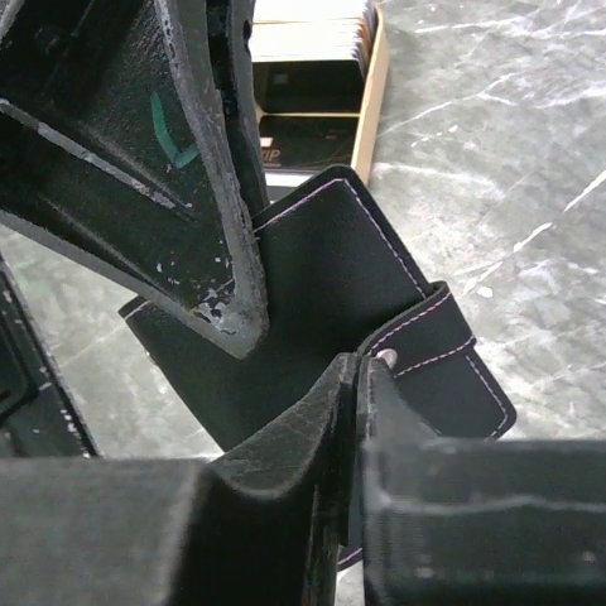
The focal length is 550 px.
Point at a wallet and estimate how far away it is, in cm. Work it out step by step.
Position in the image: (355, 302)
Opposite edges: (214, 438), (441, 282)
Size in the image = √((441 − 214)² + (438 − 282)²) = 275 px
Physical size ≈ 7.7 cm
Depth = focal length × physical size ÷ size in the image = 550 × 7.7 ÷ 275 = 15.4 cm
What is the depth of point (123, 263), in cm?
13.3
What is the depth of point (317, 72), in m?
0.374
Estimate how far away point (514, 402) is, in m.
0.318
